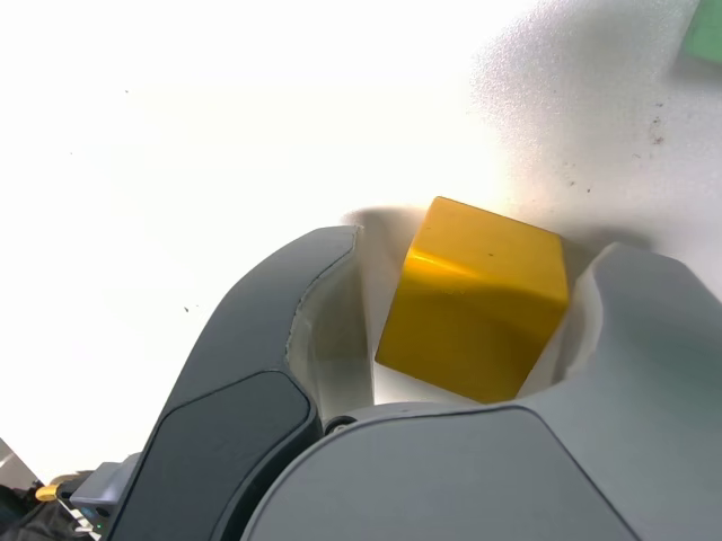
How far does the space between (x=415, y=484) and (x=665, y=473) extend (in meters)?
0.030

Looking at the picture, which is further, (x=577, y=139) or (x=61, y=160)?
(x=61, y=160)

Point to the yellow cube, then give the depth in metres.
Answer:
[480, 299], 0.107 metres

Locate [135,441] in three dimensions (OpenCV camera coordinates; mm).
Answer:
(-145, 111, 285)

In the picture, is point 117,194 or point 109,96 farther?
point 117,194

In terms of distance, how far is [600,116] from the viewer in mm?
117

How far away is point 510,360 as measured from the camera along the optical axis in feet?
0.363

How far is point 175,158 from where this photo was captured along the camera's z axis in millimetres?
166

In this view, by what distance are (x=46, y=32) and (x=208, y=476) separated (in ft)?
0.572

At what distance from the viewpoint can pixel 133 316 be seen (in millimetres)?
221

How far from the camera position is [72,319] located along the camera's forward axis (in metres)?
0.240

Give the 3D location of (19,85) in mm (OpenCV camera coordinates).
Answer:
(-133, -73, 172)

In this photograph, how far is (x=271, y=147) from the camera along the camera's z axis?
0.151 metres

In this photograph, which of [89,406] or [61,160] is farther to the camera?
[89,406]

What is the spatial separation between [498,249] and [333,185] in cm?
6.2

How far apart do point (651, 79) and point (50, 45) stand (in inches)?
7.68

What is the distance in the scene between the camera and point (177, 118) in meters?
0.157

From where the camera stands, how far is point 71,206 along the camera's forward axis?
0.197 m
